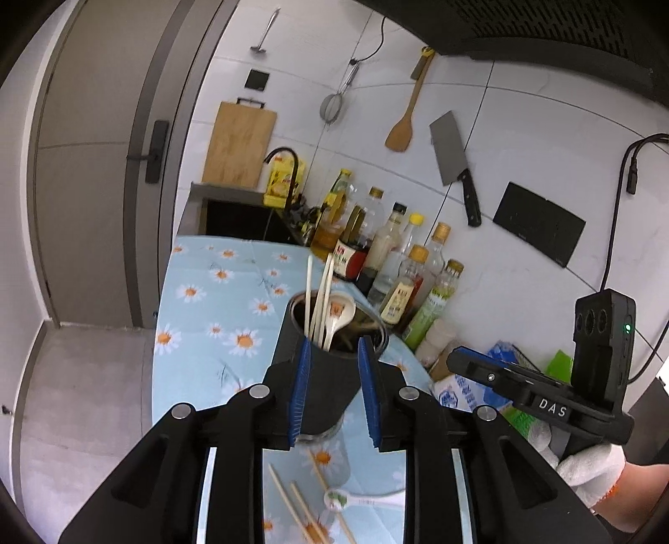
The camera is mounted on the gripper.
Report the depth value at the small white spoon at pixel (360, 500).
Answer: 0.216 m.
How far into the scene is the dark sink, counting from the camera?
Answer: 1.033 m.
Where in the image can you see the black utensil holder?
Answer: (330, 377)
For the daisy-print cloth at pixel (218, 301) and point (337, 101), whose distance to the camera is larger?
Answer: Point (337, 101).
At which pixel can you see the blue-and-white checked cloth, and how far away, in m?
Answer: No blue-and-white checked cloth in this image.
